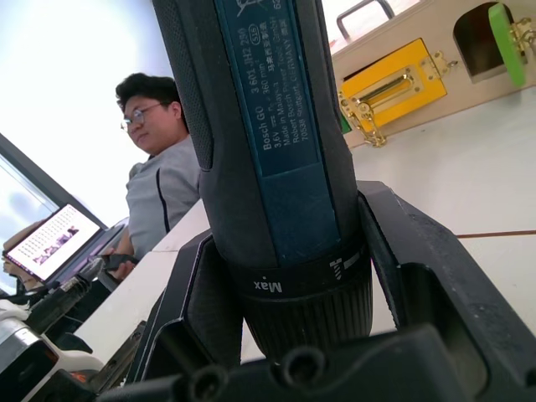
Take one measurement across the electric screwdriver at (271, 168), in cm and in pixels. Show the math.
Real span ≈ 3.3 cm
Edges: (200, 182), (349, 153)
Span in pixels = √((349 − 200)² + (182 − 153)²) = 152 px
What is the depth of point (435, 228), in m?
0.065
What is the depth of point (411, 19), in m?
0.328
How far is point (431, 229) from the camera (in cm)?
6.4
